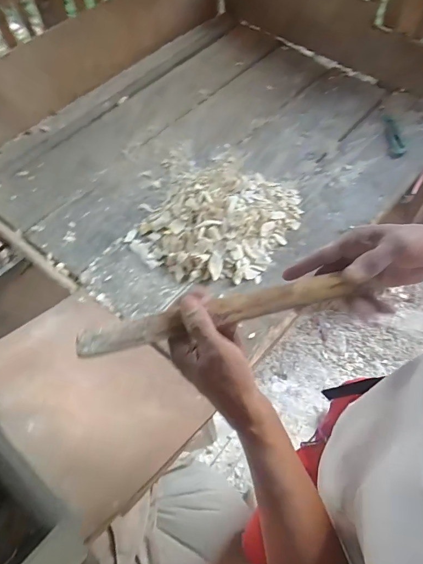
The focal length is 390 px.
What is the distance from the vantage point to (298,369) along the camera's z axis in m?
1.46

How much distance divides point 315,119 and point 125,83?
19.77 inches

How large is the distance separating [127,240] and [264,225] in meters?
0.26

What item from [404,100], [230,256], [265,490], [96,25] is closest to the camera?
[265,490]

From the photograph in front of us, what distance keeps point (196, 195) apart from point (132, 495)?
48.0cm

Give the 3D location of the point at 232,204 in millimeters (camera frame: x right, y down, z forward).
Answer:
(38, -140, 692)

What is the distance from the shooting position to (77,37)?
100.5 centimetres

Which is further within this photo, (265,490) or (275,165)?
(275,165)

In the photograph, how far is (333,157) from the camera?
0.81 meters

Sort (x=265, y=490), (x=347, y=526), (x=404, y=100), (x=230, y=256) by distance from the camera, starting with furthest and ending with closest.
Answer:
(x=404, y=100)
(x=230, y=256)
(x=347, y=526)
(x=265, y=490)

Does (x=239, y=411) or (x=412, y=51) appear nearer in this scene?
(x=239, y=411)

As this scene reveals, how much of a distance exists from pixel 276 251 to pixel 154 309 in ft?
0.77

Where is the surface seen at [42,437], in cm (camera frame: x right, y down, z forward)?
(-21.6, 19.9, 50.9)

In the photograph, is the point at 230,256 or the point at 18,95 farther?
the point at 18,95

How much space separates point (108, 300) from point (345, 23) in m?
0.84

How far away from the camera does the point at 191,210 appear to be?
0.69m

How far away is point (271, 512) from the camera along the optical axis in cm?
35.1

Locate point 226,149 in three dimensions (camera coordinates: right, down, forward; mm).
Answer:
(34, -292, 843)

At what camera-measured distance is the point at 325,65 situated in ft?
3.25

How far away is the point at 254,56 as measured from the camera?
100.6 cm

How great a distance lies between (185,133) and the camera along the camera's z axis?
0.87 metres

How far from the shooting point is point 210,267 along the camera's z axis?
65.3 cm

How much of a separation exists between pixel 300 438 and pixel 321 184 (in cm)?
93.2
